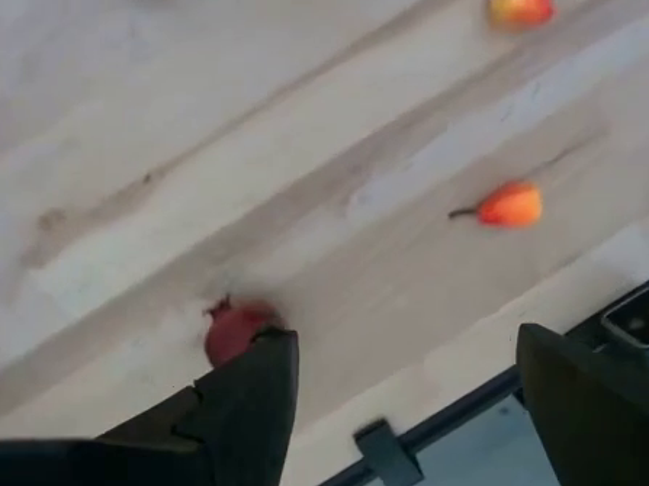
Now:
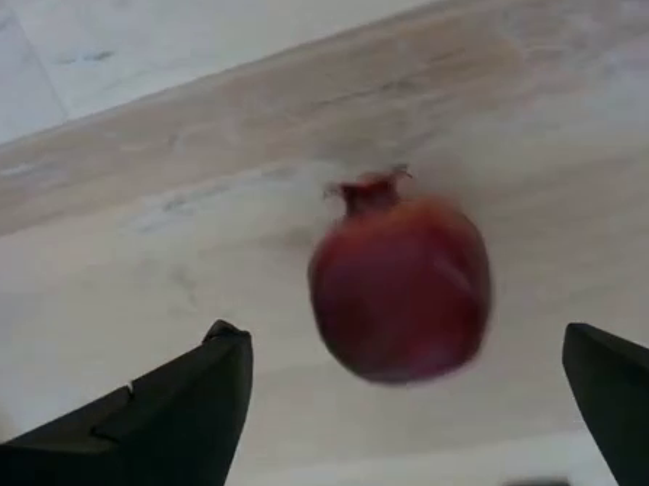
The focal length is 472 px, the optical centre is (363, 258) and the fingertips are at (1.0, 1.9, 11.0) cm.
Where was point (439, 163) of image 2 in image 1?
[247, 285]
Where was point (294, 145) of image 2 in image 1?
[184, 297]
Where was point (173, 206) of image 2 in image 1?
[136, 343]
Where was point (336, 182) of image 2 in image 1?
[206, 308]
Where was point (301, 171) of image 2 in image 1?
[190, 308]
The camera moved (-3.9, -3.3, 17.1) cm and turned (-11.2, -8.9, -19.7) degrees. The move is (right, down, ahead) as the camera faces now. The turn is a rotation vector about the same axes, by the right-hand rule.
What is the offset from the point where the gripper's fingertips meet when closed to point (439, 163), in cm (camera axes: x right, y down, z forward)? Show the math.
In image 1: (247, 285)
Lens distortion: small
Without the rotation = (247, 285) rotated by (11.2, 8.9, 19.7) degrees = (334, 166)
Shift in x = 334 − 439 = -105 px
Pixels from centre = 334 − 363 = -29 px
Depth = (focal length × move right − pixels from centre × move ahead) ÷ shift = (472 × (-3.9) − (-29) × 17.1) ÷ (-105) = (-1840.8 − (-495.9)) ÷ (-105) = -1344.9 ÷ (-105) = 12.8 cm
Right of the camera = (x − centre x) × depth ÷ focal length = (439 − 363) × 12.8 ÷ 472 = 2.1 cm
Down from the camera = (y − centre y) × depth ÷ focal length = (163 − 258) × 12.8 ÷ 472 = -2.6 cm
From the fingertips = (right, down, depth) − fingertips = (2.1, -2.6, 12.8) − (1.0, 1.9, 11.0) = (1.1, -4.5, 1.8) cm
Between the fingers? no
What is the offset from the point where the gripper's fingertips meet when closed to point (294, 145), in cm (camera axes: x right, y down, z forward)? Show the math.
In image 1: (184, 297)
Lens distortion: small, but there's too little parallax to triangulate reliably
Depth ≈ 13.3 cm
Right of the camera = (x − centre x) × depth ÷ focal length = (294 − 363) × 13.3 ÷ 472 = -1.9 cm
Down from the camera = (y − centre y) × depth ÷ focal length = (145 − 258) × 13.3 ÷ 472 = -3.2 cm
From the fingertips = (right, down, depth) − fingertips = (-1.9, -3.2, 13.3) − (1.0, 1.9, 11.0) = (-2.9, -5.1, 2.3) cm
Between the fingers? no
